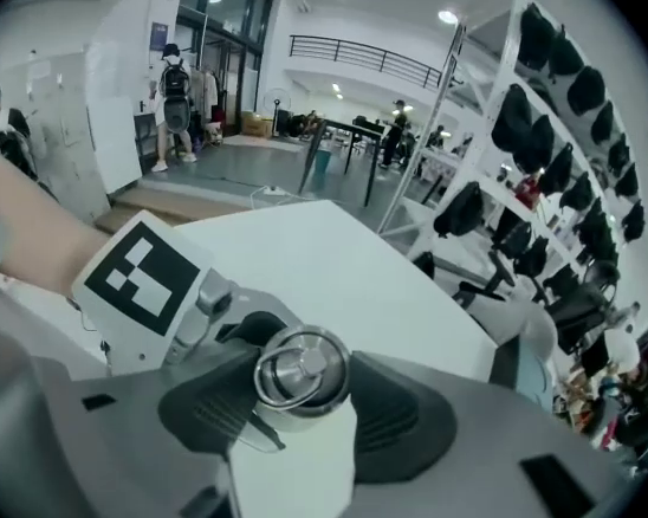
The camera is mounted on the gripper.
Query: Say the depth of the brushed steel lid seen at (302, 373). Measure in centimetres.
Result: The brushed steel lid seen at (302, 373) sits 7.9 cm from the camera.
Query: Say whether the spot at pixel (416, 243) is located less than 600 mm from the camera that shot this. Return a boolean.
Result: false
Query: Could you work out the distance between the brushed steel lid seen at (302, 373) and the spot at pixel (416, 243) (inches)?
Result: The Euclidean distance from the brushed steel lid seen at (302, 373) to the spot at pixel (416, 243) measures 34.4 in.
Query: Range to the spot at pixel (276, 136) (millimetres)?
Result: From the lens, the spot at pixel (276, 136) is about 4124 mm away.
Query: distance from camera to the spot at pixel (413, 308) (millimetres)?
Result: The camera is separated from the spot at pixel (413, 308) by 326 mm.
